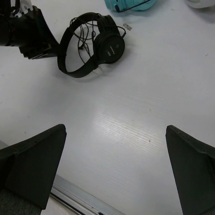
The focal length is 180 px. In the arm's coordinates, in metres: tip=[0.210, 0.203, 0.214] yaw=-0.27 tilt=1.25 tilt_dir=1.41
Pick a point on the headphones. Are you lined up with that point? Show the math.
Headphones: at (109, 45)
Spot straight below the gripper: (153, 153)
Error right in the image ≈ -0.070 m
Error up in the image ≈ 0.214 m
Image right, in the arm's axes = (cos(yaw), sin(yaw)) = (cos(-0.27), sin(-0.27)) = (0.964, -0.267)
Image up, in the arm's axes = (-sin(yaw), cos(yaw)) = (0.267, 0.964)
Move = error right × image right + error up × image up = -0.070 × (0.964, -0.267) + 0.214 × (0.267, 0.964) = (-0.010, 0.225) m
New position = tip + move = (0.210, 0.203) + (-0.010, 0.225) = (0.200, 0.428) m
Length of the move = √((-0.010)² + 0.225²) = 0.225 m
Lined up (within 0.02 m)? 0.225 ≥ 0.02, so no
